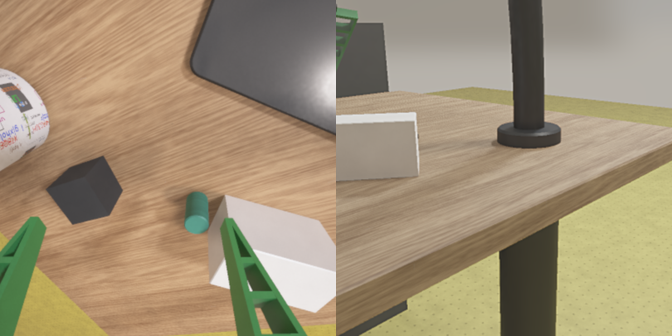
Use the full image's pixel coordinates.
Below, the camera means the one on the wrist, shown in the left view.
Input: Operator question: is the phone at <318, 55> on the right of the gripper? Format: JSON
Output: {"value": true}
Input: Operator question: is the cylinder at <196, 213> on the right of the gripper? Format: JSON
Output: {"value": true}
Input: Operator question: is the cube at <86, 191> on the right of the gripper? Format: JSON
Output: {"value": false}
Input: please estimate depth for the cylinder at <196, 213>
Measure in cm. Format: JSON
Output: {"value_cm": 18}
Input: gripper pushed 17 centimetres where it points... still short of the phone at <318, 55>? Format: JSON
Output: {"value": false}
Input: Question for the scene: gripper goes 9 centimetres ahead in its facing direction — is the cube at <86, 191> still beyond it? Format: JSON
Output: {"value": false}
